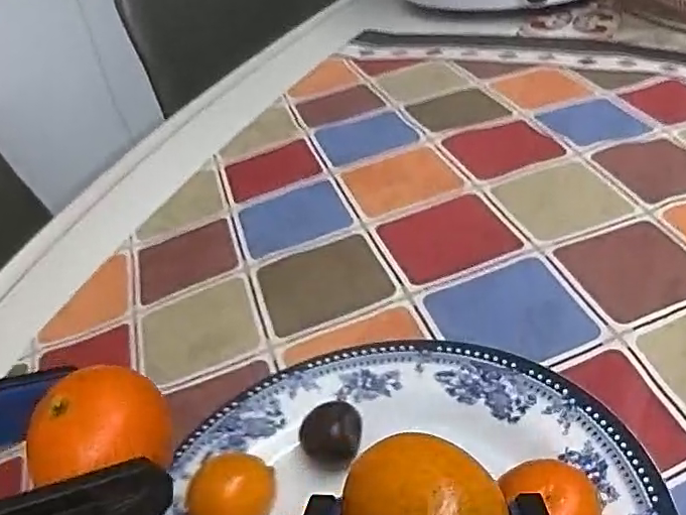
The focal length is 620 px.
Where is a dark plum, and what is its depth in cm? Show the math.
Pixel: (330, 427)
Endpoints: (310, 458), (357, 411)
Span in pixels = √((357 − 310)² + (458 − 411)²) = 66 px
Real span ≈ 2.7 cm
Distance from the camera = focal length × real span ÷ span in pixels = 620 × 2.7 ÷ 66 = 25.4 cm
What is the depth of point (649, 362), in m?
0.270
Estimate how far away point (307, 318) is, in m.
0.322
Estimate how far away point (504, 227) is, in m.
0.351
